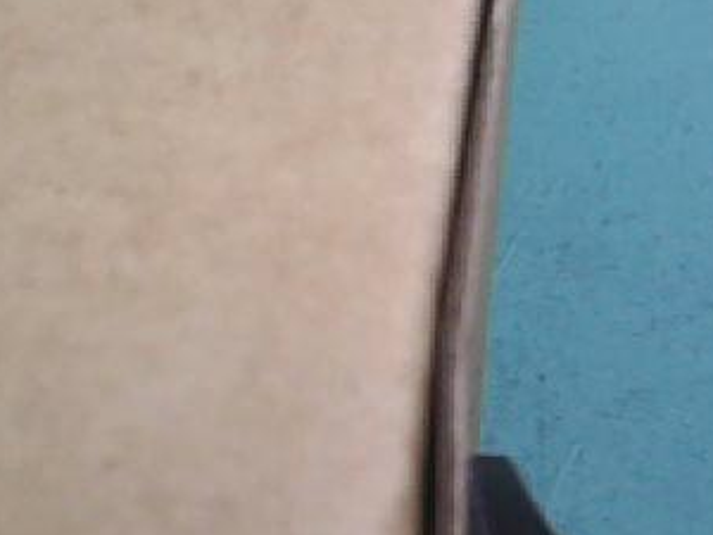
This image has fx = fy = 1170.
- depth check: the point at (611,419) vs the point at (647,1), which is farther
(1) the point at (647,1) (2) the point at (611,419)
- (1) the point at (647,1)
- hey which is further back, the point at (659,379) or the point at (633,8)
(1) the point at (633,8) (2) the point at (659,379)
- (1) the point at (633,8)
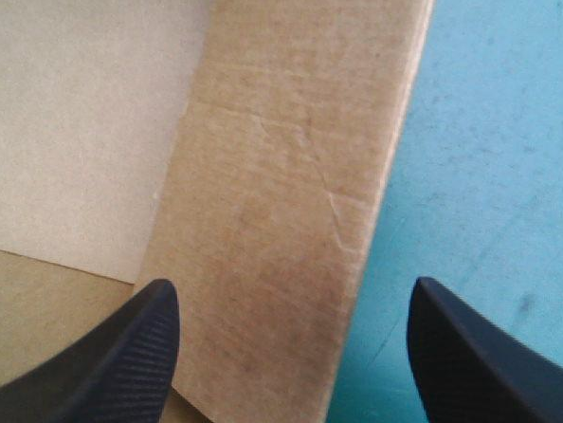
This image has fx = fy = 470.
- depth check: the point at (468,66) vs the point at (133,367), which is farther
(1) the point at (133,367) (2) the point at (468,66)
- (2) the point at (468,66)
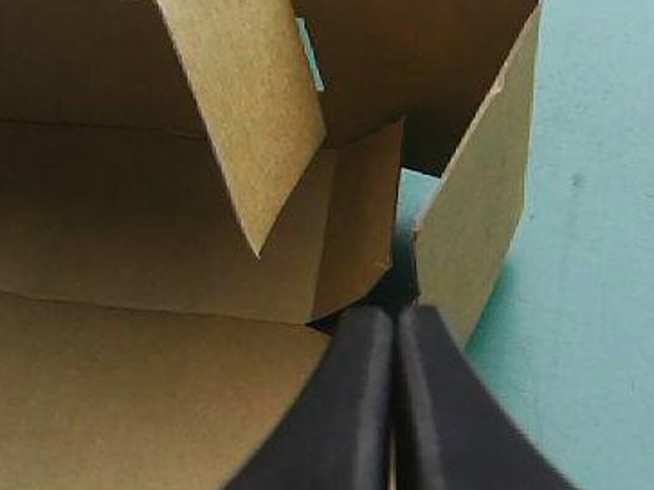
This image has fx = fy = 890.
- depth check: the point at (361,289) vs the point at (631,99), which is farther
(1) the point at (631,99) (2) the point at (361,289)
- (1) the point at (631,99)
